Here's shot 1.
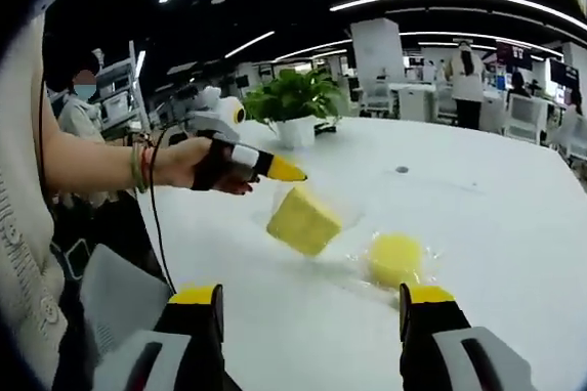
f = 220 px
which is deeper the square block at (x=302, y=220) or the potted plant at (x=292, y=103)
the potted plant
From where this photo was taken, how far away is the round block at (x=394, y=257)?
27.8 centimeters
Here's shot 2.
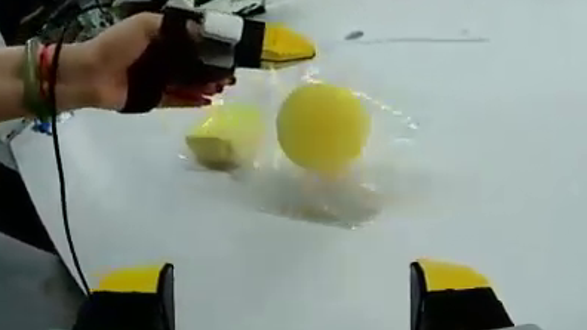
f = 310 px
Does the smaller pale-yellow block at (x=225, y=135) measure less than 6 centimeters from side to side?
no
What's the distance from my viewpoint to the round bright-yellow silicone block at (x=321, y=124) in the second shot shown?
26.3 centimeters
